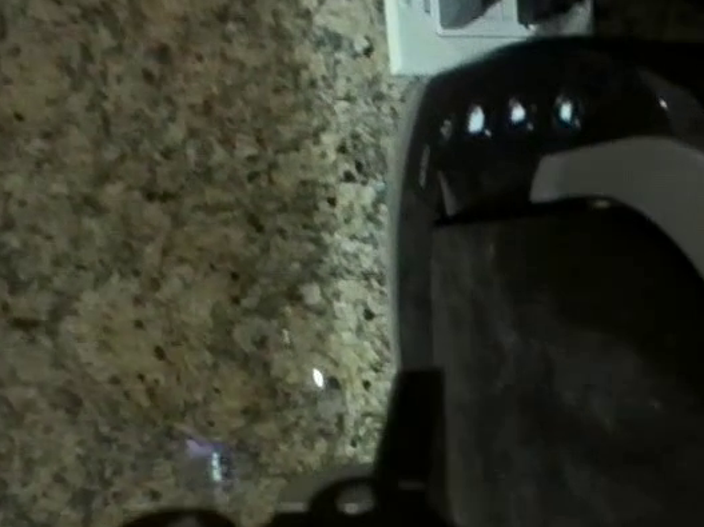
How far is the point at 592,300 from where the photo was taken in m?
0.19

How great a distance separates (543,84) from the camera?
0.26 meters

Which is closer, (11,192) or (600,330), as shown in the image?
(600,330)

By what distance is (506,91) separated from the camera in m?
0.27

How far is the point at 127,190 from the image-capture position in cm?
47.0

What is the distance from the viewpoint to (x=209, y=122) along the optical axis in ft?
1.57

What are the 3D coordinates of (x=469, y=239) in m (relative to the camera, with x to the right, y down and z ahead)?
(0.030, -0.006, 0.247)

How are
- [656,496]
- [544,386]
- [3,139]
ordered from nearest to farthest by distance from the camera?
[656,496] → [544,386] → [3,139]

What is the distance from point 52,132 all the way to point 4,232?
4.8 cm

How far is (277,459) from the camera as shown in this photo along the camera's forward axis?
489mm

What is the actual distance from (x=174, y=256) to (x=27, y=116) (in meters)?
0.08

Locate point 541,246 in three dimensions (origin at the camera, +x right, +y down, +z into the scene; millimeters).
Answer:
(41, -4, 208)

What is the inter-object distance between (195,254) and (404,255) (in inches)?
6.91

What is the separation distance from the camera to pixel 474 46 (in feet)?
1.64

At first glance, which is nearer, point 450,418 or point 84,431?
point 450,418

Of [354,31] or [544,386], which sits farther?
[354,31]

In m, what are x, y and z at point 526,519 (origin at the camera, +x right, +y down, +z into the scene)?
(0.041, 0.060, 0.224)

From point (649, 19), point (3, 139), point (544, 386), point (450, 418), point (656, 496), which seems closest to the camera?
point (656, 496)

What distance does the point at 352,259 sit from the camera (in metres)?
0.49

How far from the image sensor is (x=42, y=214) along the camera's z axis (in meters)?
0.46

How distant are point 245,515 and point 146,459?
54mm

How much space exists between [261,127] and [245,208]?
1.55 inches

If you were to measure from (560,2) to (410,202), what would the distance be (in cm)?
21.8
